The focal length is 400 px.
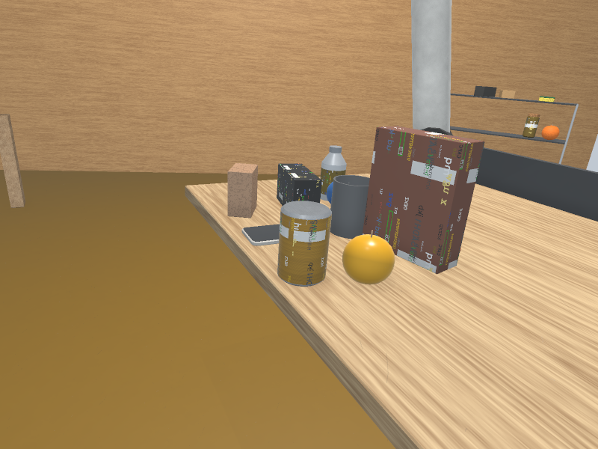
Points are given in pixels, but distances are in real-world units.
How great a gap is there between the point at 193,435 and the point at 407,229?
0.958 m

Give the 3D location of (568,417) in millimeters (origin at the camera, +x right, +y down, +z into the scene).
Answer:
(257, 184, 383)

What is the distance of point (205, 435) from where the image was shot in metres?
1.208

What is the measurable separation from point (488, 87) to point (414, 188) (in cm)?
198.7

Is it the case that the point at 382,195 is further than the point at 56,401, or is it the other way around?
the point at 56,401

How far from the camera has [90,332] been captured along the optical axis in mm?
1626

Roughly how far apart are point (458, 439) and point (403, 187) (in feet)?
1.341

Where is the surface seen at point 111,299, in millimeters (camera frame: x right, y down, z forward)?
(-869, 348, 1860)

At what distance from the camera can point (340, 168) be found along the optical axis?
3.155 feet

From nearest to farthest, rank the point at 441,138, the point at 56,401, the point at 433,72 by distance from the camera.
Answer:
the point at 441,138 → the point at 433,72 → the point at 56,401

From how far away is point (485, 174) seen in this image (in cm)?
123.8

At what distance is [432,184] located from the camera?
0.628 metres

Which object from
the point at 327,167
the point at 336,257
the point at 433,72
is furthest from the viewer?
the point at 327,167

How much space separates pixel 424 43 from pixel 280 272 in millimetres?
571

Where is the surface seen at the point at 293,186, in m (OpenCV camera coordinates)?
(-0.012, -0.078, 0.826)

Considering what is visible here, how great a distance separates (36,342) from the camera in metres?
1.549

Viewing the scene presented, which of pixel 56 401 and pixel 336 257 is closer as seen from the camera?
pixel 336 257

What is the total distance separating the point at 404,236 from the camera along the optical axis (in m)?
0.688

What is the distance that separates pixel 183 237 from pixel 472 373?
2.345 metres

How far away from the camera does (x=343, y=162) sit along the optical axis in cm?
96.7

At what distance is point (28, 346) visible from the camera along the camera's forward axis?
5.008 ft

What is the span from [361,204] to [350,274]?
197 millimetres
